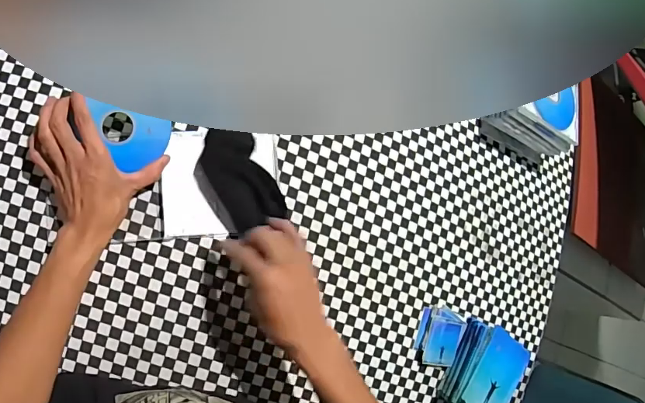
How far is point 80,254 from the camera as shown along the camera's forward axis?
426mm

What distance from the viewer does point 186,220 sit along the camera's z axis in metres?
0.53

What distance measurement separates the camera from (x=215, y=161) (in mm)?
532

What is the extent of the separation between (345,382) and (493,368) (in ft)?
1.00

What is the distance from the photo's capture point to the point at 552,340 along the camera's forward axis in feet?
6.07

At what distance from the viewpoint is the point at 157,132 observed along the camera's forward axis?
0.49 metres

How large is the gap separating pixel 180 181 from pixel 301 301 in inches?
7.79

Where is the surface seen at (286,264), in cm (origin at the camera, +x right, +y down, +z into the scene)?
(-3.4, 6.0, 45.9)

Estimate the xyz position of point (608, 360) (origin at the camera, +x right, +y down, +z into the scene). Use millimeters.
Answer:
(1463, 667, 1948)

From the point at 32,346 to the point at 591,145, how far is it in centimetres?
109.8

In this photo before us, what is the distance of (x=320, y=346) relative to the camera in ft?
1.49

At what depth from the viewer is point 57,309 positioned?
15.10 inches

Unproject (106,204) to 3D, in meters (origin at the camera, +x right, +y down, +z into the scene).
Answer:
(-0.218, 0.000, 0.452)

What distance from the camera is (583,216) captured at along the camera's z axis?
91.8cm

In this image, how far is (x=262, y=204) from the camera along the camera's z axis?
54.3 cm
